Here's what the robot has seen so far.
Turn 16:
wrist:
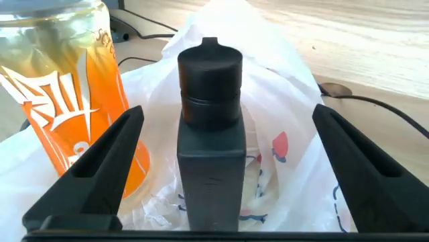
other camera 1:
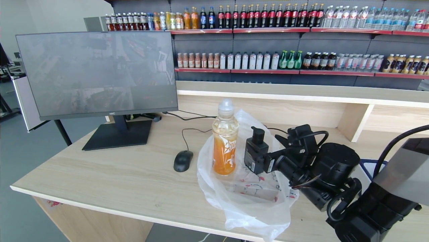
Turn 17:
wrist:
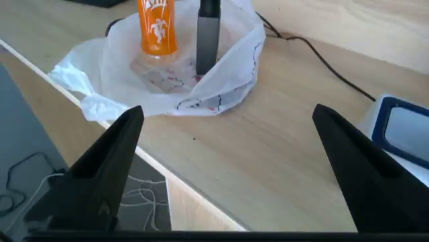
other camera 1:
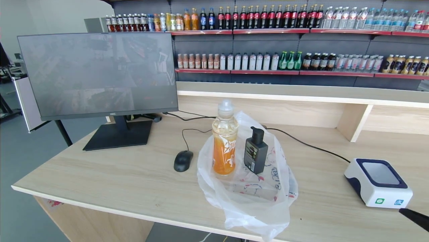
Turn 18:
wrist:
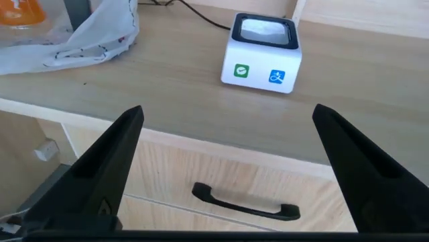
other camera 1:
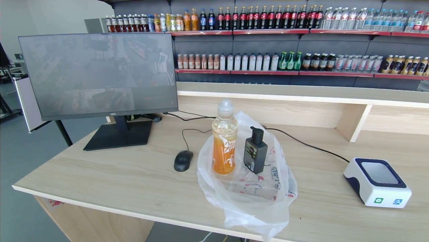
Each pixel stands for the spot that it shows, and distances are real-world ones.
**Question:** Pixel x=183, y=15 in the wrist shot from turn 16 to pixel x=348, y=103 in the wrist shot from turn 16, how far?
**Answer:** 30.6 cm.

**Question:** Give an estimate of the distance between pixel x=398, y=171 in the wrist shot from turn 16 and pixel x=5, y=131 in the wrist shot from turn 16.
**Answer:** 37.6 cm.

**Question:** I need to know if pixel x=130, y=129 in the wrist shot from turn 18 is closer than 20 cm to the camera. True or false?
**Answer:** True.

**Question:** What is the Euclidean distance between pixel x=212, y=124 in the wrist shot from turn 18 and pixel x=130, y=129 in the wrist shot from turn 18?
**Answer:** 11.1 cm.

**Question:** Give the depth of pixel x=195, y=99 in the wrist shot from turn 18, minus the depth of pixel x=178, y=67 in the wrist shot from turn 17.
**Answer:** -13.2 cm.

